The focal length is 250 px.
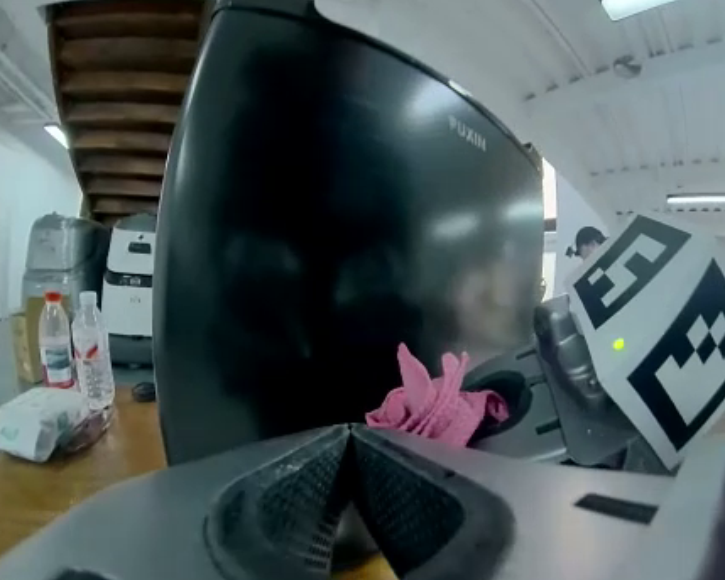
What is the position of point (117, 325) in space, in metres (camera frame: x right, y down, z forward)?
(-1.678, 0.231, 1.312)

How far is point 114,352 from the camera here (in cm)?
127.0

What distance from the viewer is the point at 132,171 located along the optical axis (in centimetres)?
176.2

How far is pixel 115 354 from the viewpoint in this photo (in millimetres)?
1275

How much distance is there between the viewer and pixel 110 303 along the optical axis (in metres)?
1.290

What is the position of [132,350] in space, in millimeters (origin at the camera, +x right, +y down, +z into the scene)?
(-1569, 408, 1340)

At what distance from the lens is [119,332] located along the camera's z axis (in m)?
1.318

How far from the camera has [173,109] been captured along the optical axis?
1.519m

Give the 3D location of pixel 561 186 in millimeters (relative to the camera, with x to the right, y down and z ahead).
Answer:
(4278, -2226, 4549)

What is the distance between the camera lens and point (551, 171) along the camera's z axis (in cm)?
479.9

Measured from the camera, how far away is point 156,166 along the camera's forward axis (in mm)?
1860

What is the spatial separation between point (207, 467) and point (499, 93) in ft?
8.856

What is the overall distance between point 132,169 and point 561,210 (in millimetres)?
7014

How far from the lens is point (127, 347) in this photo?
52.11 inches
